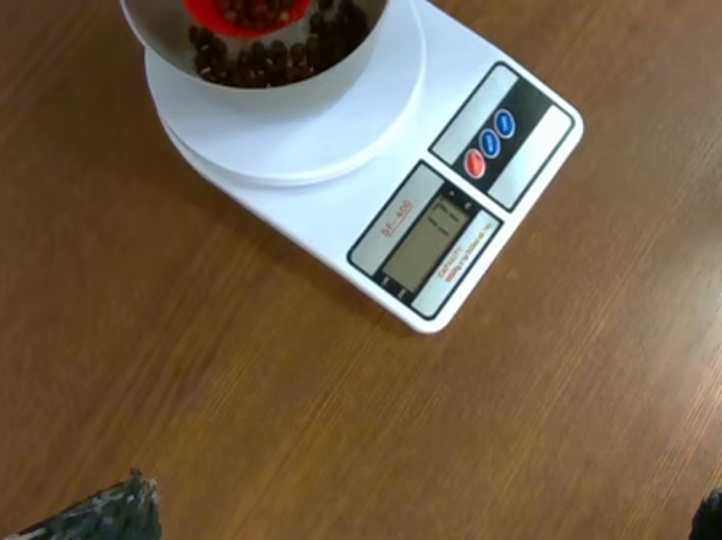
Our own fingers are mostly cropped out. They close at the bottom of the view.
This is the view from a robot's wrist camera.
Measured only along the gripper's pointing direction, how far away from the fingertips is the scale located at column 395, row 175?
Around 9.1 inches to go.
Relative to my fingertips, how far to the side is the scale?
Approximately 0.8 inches to the left.
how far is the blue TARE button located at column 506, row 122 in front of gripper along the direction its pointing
I'd say 10.1 inches.
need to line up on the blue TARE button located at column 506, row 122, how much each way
Slide 1.6 inches to the right and 1.2 inches up.
